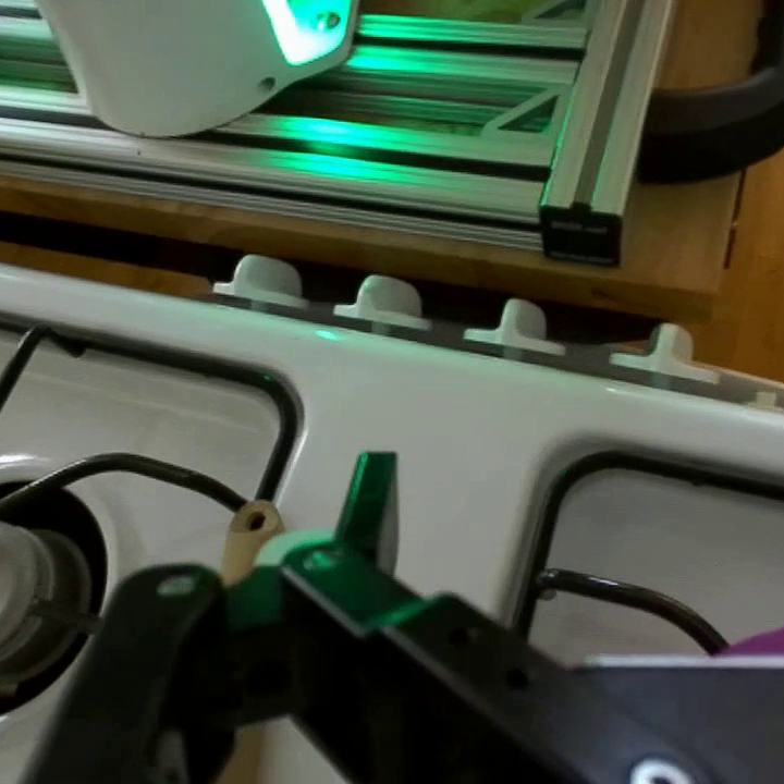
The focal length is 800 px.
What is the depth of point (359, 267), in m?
0.439
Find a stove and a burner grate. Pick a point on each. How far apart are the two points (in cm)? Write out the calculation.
Stove: at (430, 457), depth ≈ 31.0 cm
Burner grate: at (626, 596), depth ≈ 25.0 cm
Gap in the image plane ≈ 7.4 cm
Depth gap = 31.0 - 25.0 = 6.0 cm
Straight-line distance = sqrt(gap in the image plane^2 + depth gap^2) = sqrt(7.4^2 + 6.0^2) = 9.5 cm
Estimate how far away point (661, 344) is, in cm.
35.0
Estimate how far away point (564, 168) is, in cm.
36.9
